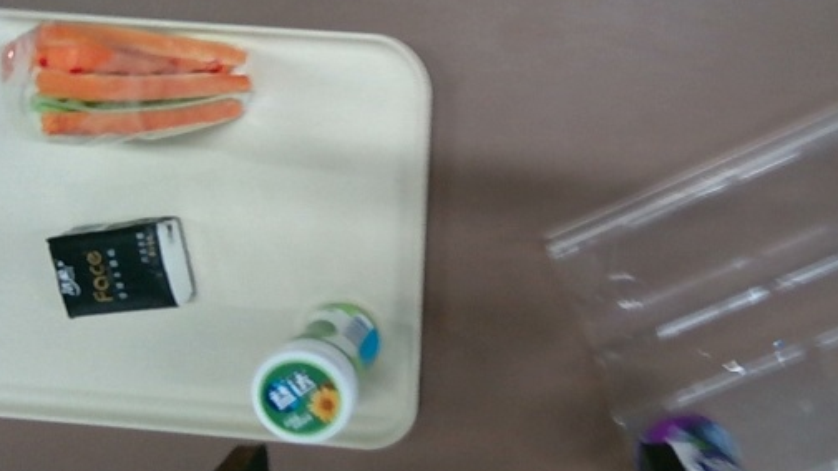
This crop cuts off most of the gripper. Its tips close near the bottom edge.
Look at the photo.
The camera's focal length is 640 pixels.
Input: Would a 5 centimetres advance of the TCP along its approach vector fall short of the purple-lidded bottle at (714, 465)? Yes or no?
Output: Yes.
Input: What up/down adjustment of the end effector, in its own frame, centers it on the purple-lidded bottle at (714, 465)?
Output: Down: 2.7 inches.
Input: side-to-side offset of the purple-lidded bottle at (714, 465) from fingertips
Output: Right: 4.1 inches.
